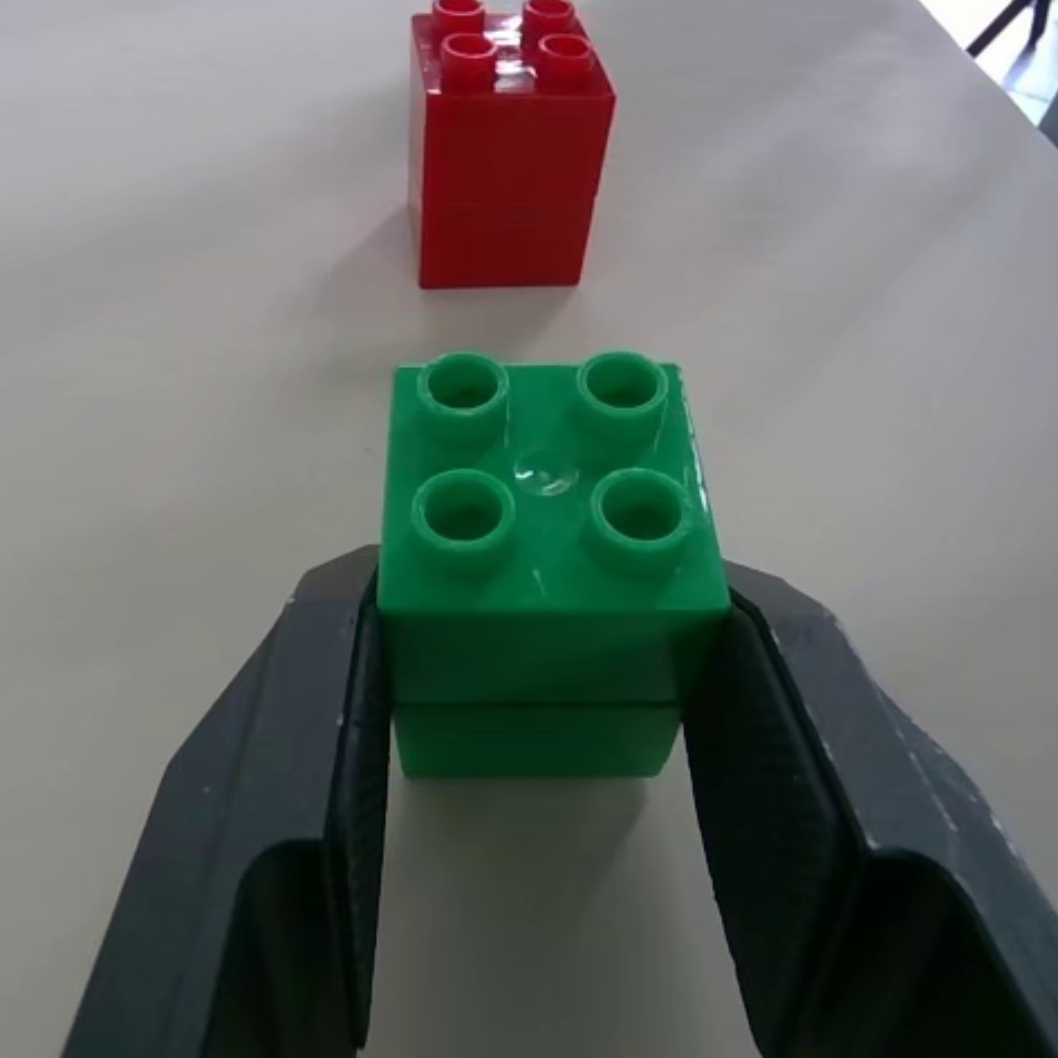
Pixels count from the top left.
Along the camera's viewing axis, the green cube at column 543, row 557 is 77 millimetres out.
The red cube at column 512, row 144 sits 142 millimetres from the camera.
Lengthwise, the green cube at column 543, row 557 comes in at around 44 millimetres.
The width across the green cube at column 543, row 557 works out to 29 millimetres.
